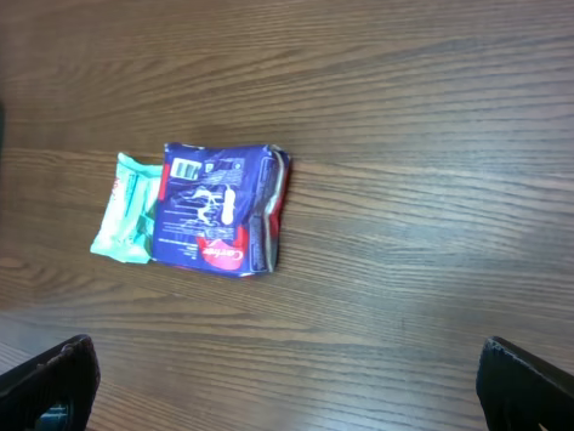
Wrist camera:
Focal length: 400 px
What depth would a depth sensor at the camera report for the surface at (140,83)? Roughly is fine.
Approximately 500 mm.
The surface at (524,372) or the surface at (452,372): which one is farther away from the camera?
The surface at (452,372).
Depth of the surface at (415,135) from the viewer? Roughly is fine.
Approximately 364 mm.
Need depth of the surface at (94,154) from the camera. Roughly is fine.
Approximately 520 mm.
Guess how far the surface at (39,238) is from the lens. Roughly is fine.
Approximately 547 mm.
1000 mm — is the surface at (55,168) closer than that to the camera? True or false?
True.
